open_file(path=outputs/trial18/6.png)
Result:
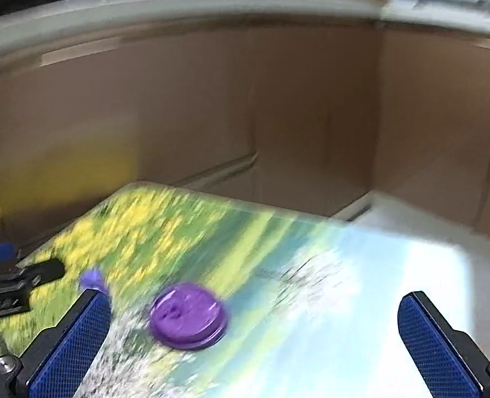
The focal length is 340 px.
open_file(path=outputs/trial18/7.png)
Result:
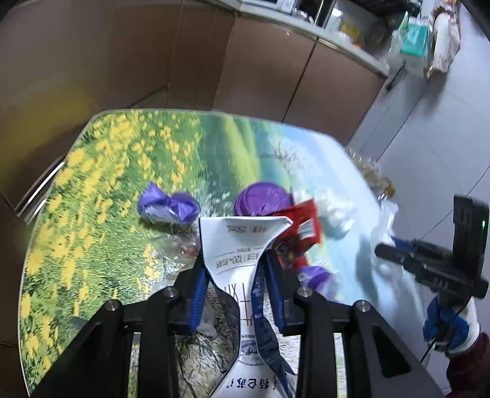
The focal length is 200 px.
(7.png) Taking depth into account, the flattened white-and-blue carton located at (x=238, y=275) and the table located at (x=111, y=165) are 9.6 inches apart.
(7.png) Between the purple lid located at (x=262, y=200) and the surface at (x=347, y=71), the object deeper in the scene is the surface at (x=347, y=71).
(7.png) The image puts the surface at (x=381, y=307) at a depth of 7.9 inches.
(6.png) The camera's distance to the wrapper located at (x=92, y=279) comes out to 14.2 inches.
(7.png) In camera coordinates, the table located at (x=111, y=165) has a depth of 9.2 inches.
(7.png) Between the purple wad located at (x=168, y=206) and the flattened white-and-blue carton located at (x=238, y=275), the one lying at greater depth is the purple wad.
